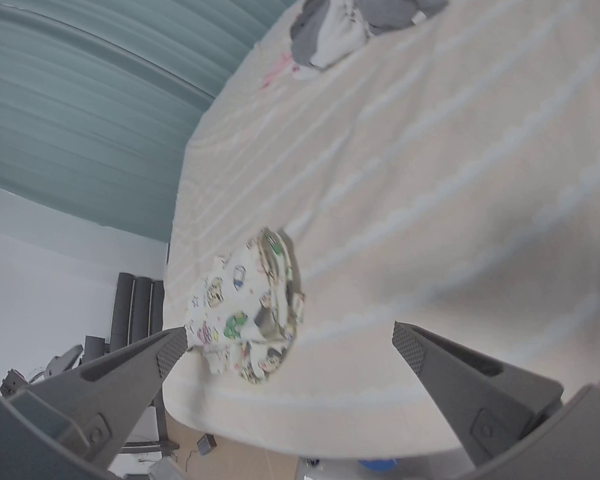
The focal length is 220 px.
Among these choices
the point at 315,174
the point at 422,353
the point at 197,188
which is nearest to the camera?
the point at 422,353

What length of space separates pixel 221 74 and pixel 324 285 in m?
1.494

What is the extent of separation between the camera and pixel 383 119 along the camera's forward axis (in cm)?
24.6

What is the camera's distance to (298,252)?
0.303 metres

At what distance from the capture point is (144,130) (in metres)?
1.219

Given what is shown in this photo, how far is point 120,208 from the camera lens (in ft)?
5.334

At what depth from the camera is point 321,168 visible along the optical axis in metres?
0.310

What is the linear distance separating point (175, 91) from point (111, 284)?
174.1 cm

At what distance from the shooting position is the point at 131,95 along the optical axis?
3.226 ft

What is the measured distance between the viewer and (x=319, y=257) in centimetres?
27.3

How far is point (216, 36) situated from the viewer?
2.938ft

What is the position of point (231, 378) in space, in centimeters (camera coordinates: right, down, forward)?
(-11.4, 24.2, 32.9)

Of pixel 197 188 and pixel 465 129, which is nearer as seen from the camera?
pixel 465 129

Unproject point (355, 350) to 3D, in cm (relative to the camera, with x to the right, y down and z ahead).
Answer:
(5.8, 11.5, 20.9)

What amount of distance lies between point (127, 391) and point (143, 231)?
2.481 meters

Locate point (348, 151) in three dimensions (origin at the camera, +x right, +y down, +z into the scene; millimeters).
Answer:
(68, -120, 278)

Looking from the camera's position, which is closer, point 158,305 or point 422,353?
point 422,353

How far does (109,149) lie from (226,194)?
5.072ft

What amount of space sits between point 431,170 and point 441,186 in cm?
2.2

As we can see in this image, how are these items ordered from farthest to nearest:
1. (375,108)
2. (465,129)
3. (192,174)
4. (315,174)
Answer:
(192,174), (315,174), (375,108), (465,129)

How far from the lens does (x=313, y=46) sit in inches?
12.79

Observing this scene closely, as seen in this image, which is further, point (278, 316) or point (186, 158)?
point (186, 158)

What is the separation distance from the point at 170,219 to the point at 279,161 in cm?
205.2
